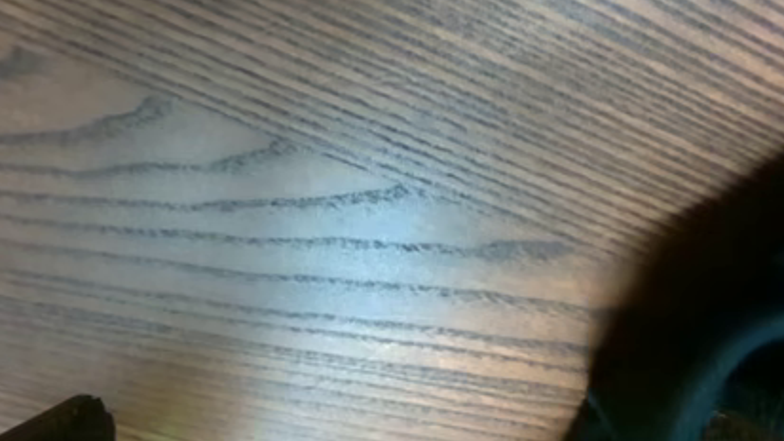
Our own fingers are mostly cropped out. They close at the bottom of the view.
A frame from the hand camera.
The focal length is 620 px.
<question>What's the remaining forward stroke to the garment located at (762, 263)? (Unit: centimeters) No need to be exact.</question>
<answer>Roughly 8 cm ahead of the tips.</answer>
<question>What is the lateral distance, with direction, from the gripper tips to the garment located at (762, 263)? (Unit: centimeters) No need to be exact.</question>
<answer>About 10 cm to the right, I think.</answer>
